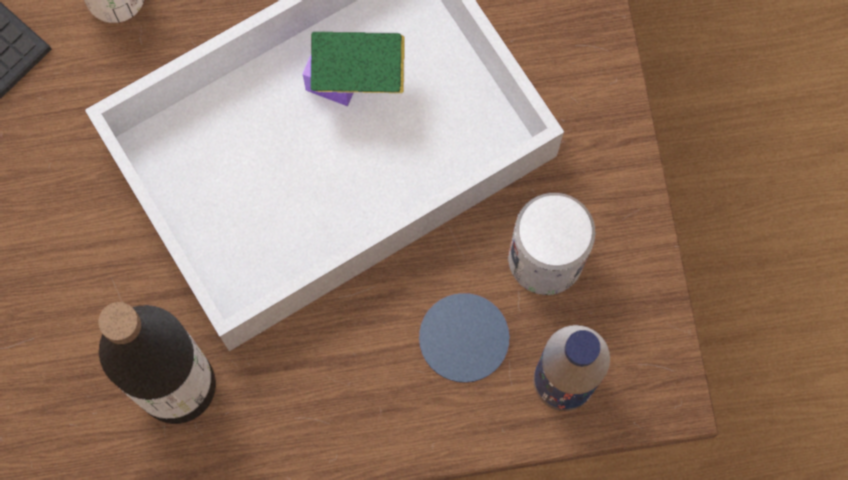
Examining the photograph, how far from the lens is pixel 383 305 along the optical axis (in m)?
1.48

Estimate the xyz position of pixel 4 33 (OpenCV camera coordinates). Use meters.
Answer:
(-0.426, -0.210, 1.537)

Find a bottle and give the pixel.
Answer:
(155,362)

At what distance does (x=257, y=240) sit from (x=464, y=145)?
0.749 feet

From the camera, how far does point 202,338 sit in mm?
1474

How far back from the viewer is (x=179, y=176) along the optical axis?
1.51 meters

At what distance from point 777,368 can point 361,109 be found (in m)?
1.00

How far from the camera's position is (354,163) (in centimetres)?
151.8

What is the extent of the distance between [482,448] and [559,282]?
6.91 inches

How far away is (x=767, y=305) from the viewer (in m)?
2.30

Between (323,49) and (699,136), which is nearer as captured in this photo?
(323,49)

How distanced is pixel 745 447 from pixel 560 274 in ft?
3.12

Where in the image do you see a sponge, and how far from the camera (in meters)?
(357, 62), 1.451 meters

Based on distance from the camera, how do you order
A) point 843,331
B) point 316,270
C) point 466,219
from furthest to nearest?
1. point 843,331
2. point 466,219
3. point 316,270

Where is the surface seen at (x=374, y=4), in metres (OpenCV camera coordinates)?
(-0.051, -0.243, 1.563)

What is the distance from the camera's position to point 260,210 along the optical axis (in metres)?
1.50

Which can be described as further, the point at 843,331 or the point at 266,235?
the point at 843,331

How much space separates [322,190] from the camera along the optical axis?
1.51 metres

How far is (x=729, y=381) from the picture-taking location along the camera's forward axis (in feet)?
7.44
